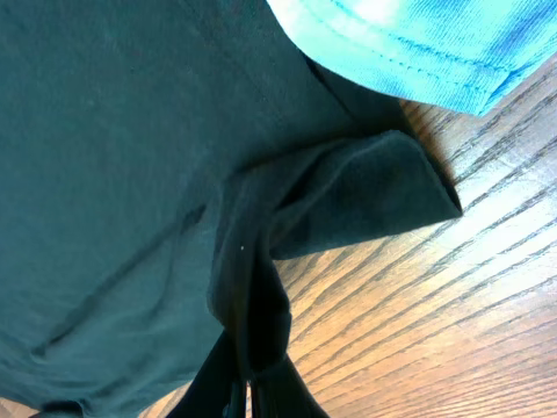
ok so the spot at [113, 312] and the spot at [404, 158], which one is further away from the camera in this shot
Answer in a sentence.
Comparing the spot at [404, 158] and the spot at [113, 312], the more distant object is the spot at [113, 312].

In terms of depth, which comes first from the camera: the spot at [506, 66] or the black T-shirt at [53, 174]? Answer in a sentence.
In this photo, of the spot at [506, 66] and the black T-shirt at [53, 174], the one closer to the camera is the spot at [506, 66].

Measure how much further back the spot at [308, 199] is relative to the spot at [424, 29]. Answer in a sentence.
Along the optical axis, the spot at [308, 199] lies beyond the spot at [424, 29] by 4.3 centimeters.

Distance of the spot at [491, 149] from the lens? Tell me briefly.
The depth of the spot at [491, 149] is 12.1 centimeters.

What distance is the spot at [6, 20] from the camera at? Answer in a sentence.
The distance from the camera to the spot at [6, 20] is 13.6 centimeters.

Kindly provide the distance between the spot at [113, 312] and the black T-shirt at [53, 174]. Answer in a sentence.
Taking depth into account, the spot at [113, 312] and the black T-shirt at [53, 174] are 10.5 centimeters apart.

